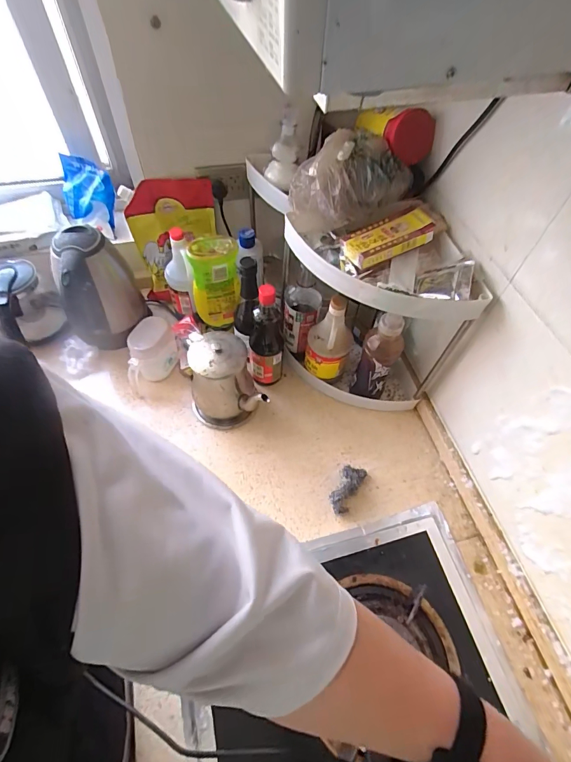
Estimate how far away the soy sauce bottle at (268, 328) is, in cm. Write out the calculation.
Endpoints: (266, 283), (266, 385)
Physical size: about 19.2 cm
Size in the image = 385 - 283 = 102 px
Focal length: about 380 px
Distance from the camera = focal length * physical size / size in the image = 380 * 19.2 / 102 = 71.5 cm
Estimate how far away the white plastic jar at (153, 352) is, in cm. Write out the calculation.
Endpoints: (152, 315), (152, 382)
Physical size: about 13.6 cm
Size in the image = 382 - 315 = 67 px
Distance from the camera = focal length * physical size / size in the image = 380 * 13.6 / 67 = 77.1 cm
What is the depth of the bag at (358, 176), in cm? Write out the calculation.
Endpoints: (292, 223), (388, 146)
Physical size: about 19.3 cm
Size in the image = sqrt((388 - 292)^2 + (223 - 146)^2) = 123 px
Distance from the camera = focal length * physical size / size in the image = 380 * 19.3 / 123 = 59.6 cm
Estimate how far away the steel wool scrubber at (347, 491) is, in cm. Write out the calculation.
Endpoints: (361, 468), (335, 515)
Physical size: about 9.4 cm
Size in the image = sqrt((361 - 335)^2 + (515 - 468)^2) = 54 px
Distance from the camera = focal length * physical size / size in the image = 380 * 9.4 / 54 = 66.1 cm
